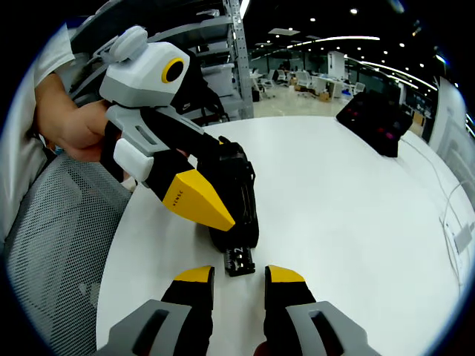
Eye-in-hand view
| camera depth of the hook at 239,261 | 0.133 meters. |
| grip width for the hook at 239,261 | 0.025 meters. |
